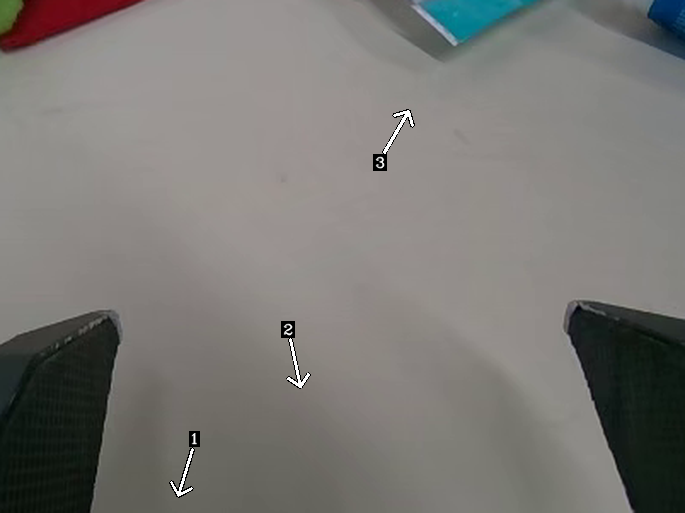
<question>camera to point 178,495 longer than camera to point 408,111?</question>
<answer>No.</answer>
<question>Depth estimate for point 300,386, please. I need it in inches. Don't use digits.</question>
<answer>Five inches.</answer>
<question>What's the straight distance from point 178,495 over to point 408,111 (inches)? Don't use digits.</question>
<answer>Five inches.</answer>
